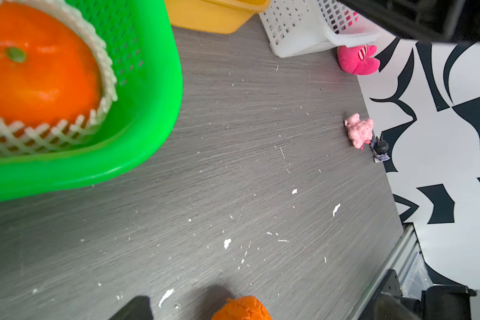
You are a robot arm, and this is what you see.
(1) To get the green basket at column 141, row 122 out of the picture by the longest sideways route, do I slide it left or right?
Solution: Right
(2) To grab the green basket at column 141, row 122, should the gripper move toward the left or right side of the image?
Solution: Left
